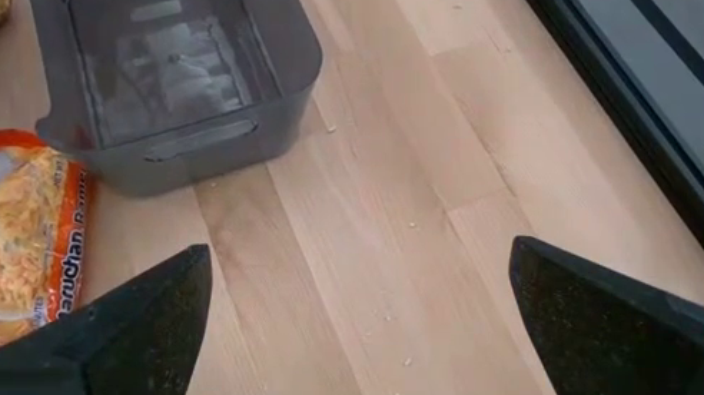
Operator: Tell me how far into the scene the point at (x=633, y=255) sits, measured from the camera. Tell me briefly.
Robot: The distance between the lens and the point at (x=633, y=255) is 30.6 cm.
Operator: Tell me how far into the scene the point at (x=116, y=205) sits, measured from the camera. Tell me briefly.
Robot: The distance between the lens and the point at (x=116, y=205) is 26.1 cm.
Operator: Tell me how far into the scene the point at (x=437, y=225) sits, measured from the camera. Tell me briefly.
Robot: The distance between the lens and the point at (x=437, y=225) is 29.1 cm.
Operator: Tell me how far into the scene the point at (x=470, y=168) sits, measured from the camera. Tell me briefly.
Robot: The distance between the lens and the point at (x=470, y=168) is 31.0 cm.
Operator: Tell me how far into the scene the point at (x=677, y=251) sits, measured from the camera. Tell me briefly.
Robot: The distance between the lens and the point at (x=677, y=251) is 31.1 cm.
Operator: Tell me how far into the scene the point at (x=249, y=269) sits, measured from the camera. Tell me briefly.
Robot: The distance between the lens and the point at (x=249, y=269) is 26.2 cm.
